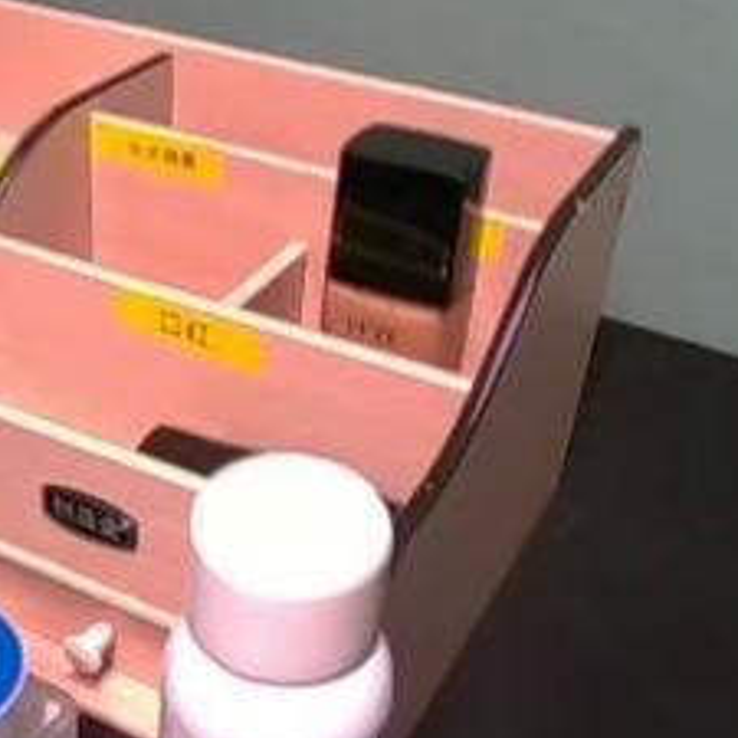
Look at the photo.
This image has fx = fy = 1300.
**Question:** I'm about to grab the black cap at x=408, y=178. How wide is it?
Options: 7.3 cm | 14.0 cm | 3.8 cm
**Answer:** 3.8 cm

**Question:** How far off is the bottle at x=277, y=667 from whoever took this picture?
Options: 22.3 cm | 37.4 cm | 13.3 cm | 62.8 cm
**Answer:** 22.3 cm

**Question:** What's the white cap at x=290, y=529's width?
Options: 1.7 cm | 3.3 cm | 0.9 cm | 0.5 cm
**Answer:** 3.3 cm

